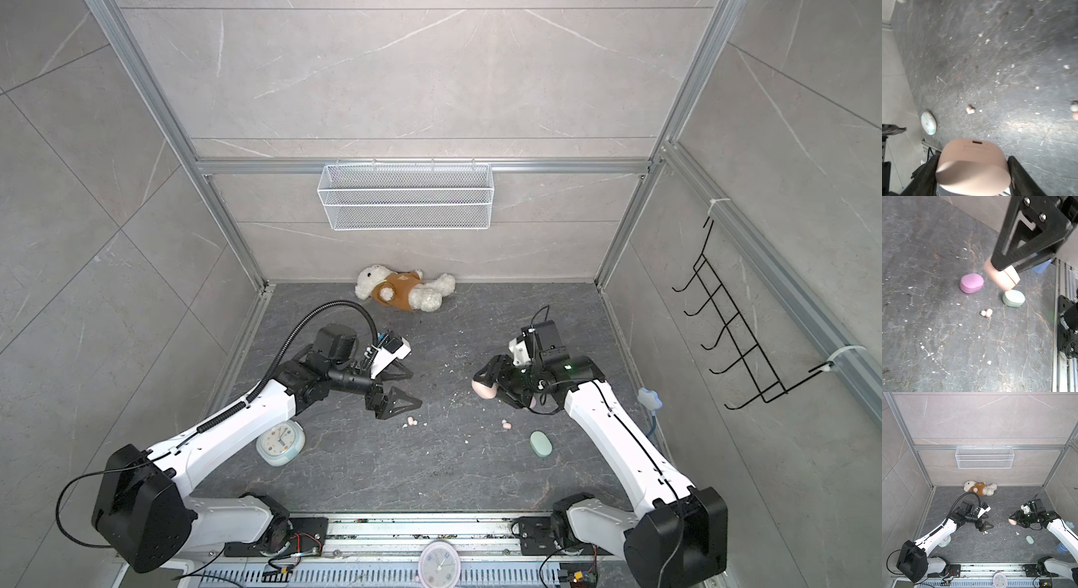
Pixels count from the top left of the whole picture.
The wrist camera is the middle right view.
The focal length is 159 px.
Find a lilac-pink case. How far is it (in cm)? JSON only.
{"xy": [971, 282], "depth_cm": 38.5}
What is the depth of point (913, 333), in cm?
29.9
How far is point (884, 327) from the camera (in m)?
0.285
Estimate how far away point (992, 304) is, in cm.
41.1
